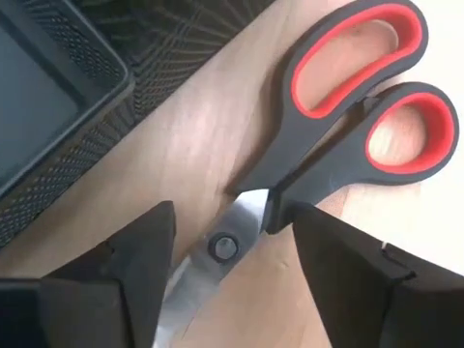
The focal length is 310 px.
For alignment with the scissors, what lateral step should the arm take?

Just about 0.8 centimeters right.

